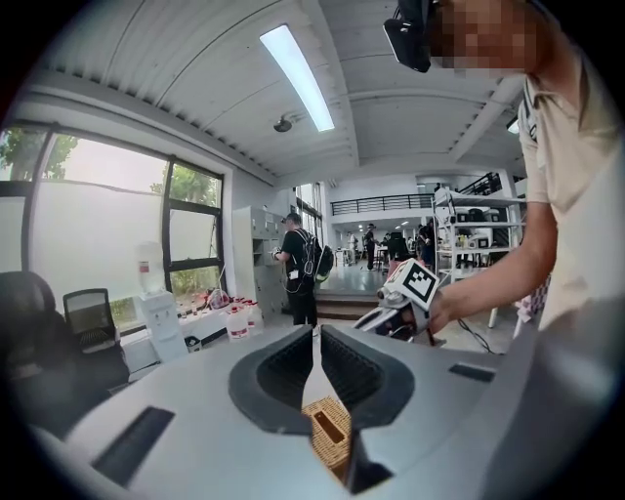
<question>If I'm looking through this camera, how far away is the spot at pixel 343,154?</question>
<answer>approx. 251 centimetres</answer>
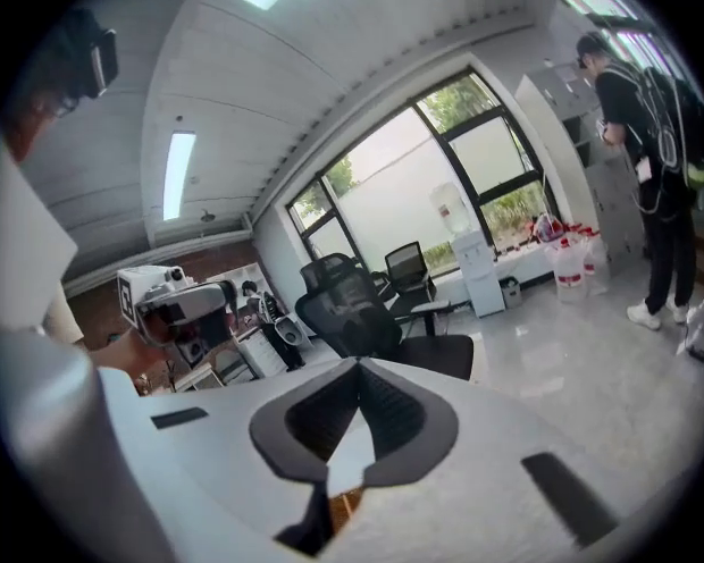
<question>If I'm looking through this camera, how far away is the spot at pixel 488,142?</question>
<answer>approx. 131 centimetres</answer>
